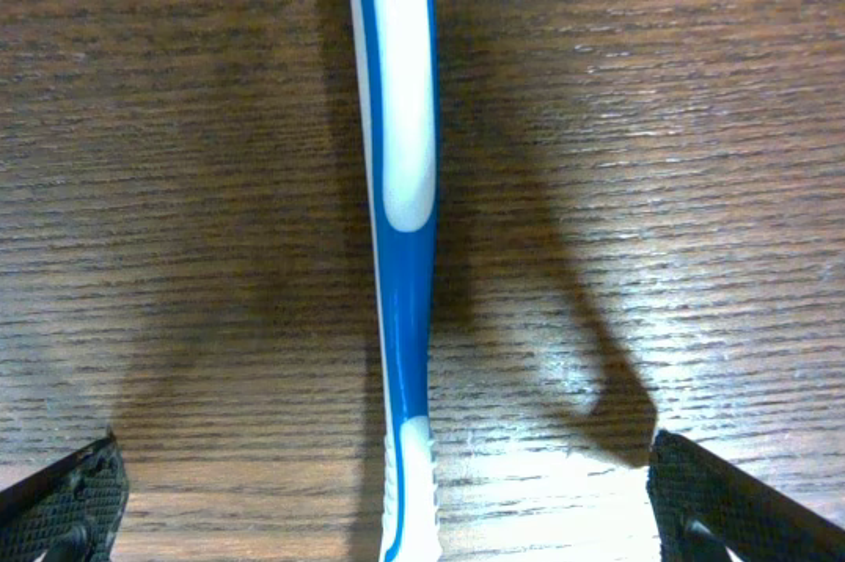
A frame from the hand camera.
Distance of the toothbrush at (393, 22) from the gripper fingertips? 7.4 centimeters
